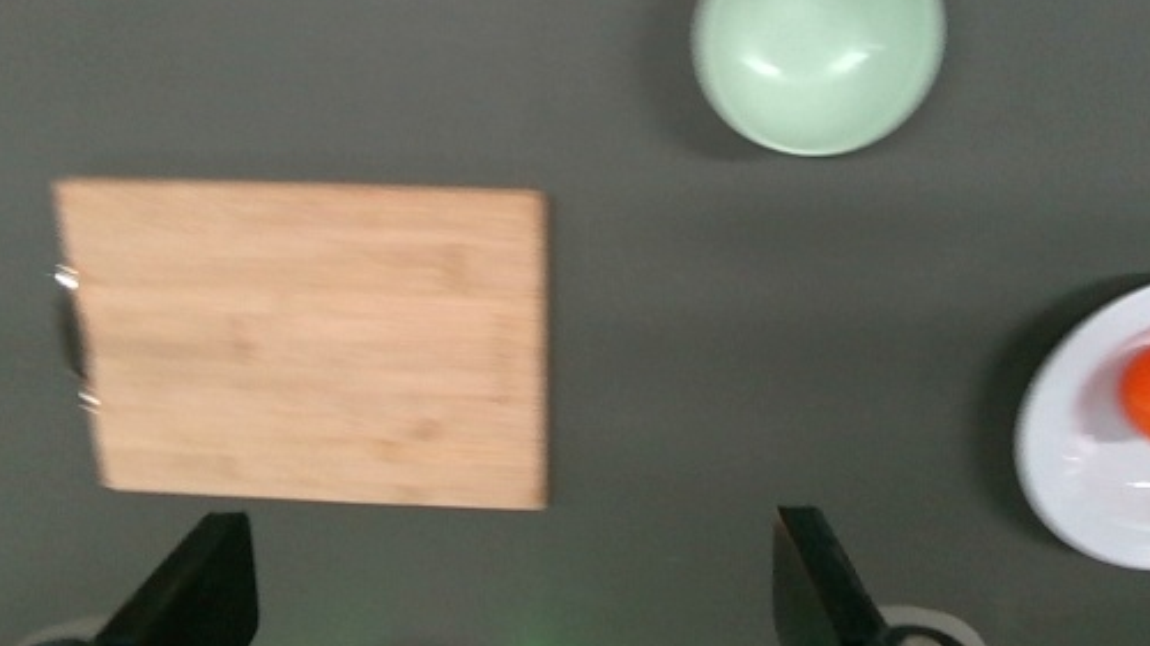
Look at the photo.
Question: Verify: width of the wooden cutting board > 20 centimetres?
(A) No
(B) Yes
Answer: B

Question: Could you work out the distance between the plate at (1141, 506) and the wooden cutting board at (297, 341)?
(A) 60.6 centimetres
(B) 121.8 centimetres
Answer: A

